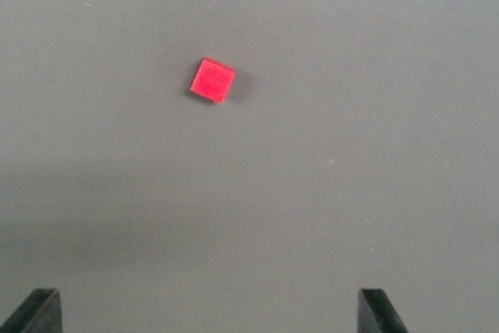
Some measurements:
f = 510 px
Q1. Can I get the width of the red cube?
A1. about 3.6 centimeters

